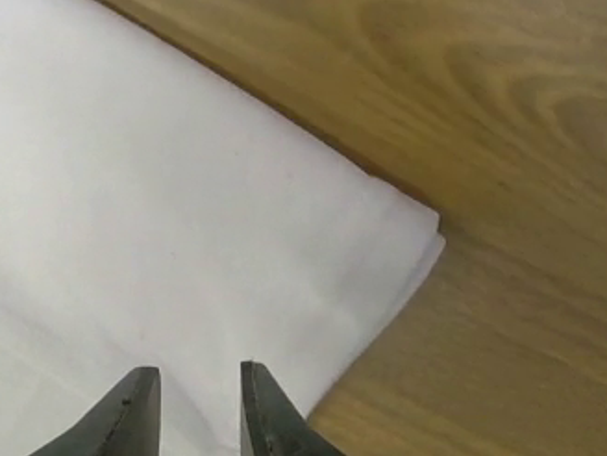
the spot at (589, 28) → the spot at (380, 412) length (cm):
11
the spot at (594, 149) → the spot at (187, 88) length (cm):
10
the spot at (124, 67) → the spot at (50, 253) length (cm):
6
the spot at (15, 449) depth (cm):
24
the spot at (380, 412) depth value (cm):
22
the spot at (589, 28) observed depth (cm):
18
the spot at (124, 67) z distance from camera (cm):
19
